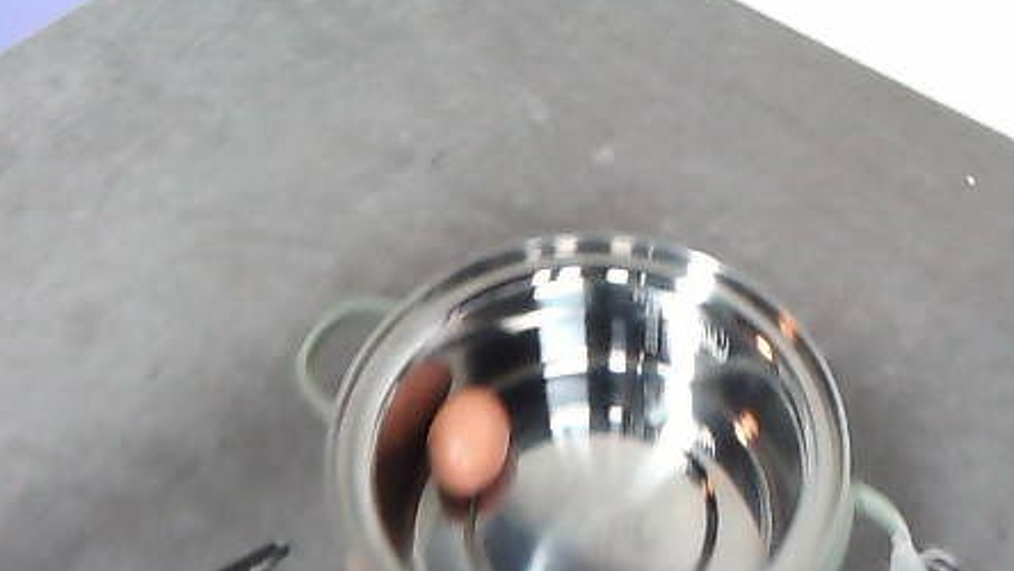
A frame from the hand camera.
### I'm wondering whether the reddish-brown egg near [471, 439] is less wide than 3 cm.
nope

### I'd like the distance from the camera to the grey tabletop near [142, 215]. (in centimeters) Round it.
The camera is 70 cm from the grey tabletop near [142, 215].

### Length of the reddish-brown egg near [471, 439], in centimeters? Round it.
I'd say 6 cm.

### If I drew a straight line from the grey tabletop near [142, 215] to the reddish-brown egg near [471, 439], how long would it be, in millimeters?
About 342 mm apart.

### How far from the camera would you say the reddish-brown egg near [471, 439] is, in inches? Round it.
Roughly 20 in from the viewpoint.

